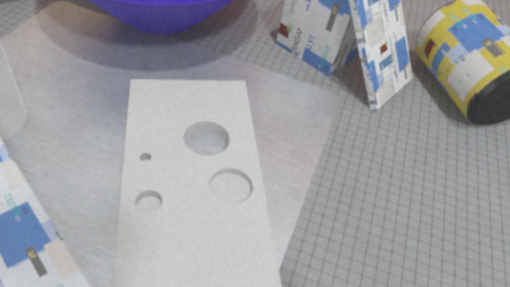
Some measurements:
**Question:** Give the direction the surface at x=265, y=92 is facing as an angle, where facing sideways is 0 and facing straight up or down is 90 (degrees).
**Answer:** 90

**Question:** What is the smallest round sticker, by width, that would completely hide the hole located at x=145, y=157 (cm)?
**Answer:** 0.9

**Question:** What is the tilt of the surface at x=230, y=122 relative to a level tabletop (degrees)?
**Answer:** 0

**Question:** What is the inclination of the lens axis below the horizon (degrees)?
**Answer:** 47

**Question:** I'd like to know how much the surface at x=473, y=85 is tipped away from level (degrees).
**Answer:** 80

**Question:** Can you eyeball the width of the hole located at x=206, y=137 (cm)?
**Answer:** 3.7

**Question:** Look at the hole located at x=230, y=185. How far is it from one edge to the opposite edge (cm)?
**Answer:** 3.3

